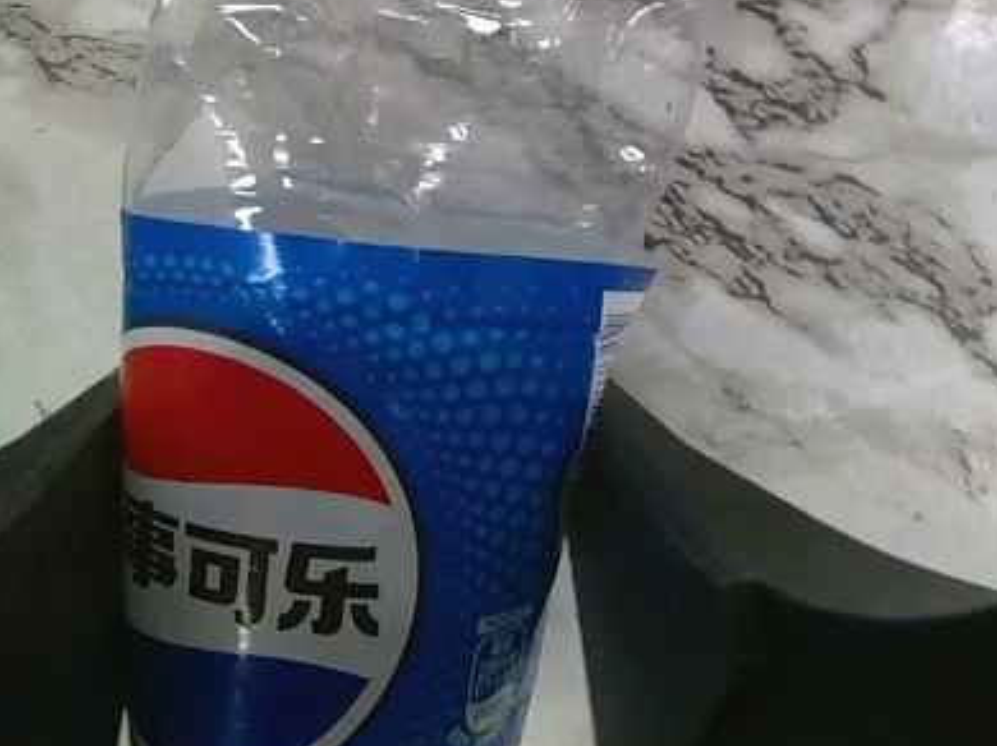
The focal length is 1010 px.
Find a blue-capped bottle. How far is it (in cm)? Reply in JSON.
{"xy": [417, 77], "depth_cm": 14.4}
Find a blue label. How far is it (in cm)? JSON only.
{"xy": [356, 417], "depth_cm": 10.3}
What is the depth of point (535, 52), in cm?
14.2
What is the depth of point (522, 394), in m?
0.108
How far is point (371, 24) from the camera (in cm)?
14.3
